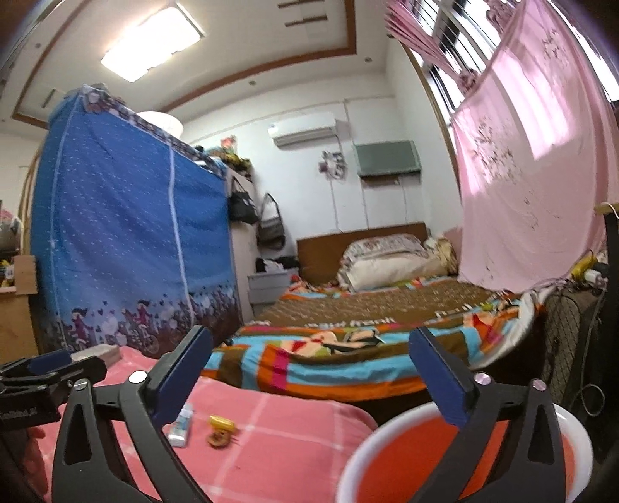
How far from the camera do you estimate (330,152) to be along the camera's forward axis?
8.428 ft

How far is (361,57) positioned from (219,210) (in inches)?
102.75

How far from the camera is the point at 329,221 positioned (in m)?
2.580

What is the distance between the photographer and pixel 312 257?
2498 millimetres

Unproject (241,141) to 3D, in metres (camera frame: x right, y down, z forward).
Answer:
(-0.862, -1.541, 2.794)

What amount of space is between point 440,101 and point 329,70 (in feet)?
5.752

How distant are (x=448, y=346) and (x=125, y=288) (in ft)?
3.902

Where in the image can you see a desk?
[607, 271]

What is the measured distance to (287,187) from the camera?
267.0 centimetres

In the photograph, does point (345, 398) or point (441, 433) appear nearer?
point (441, 433)

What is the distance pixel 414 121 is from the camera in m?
2.046

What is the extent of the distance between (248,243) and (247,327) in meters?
1.470

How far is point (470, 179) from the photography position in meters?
1.263

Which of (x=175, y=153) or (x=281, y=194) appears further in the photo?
(x=281, y=194)

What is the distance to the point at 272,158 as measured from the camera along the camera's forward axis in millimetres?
2705

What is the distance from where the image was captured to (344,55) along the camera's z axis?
2.156m

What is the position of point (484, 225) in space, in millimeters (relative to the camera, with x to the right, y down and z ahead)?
(1102, -204, 1167)

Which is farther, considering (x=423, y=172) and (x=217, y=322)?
(x=423, y=172)

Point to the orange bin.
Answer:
[391, 464]
